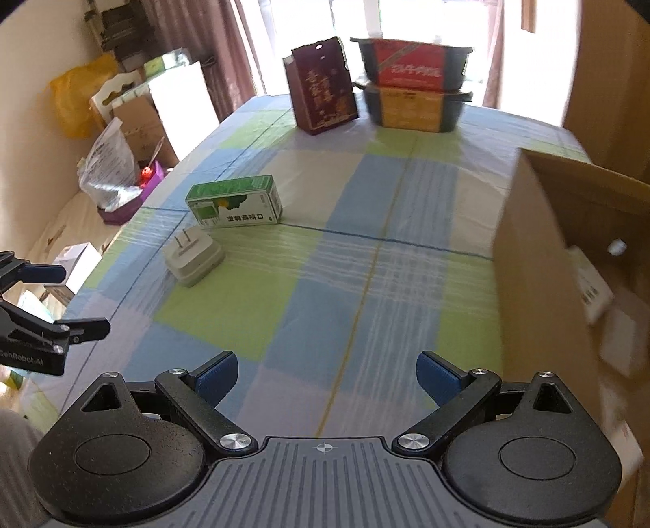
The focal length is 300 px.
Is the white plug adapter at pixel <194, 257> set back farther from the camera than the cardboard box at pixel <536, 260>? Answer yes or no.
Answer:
Yes.
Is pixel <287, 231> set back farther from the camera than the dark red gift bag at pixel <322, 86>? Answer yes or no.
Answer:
No.
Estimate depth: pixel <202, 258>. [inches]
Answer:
12.7 in.
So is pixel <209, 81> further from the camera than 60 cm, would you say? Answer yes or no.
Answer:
Yes.
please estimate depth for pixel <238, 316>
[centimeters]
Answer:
29.4 cm.
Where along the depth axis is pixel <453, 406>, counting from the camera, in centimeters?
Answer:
7.0 cm.
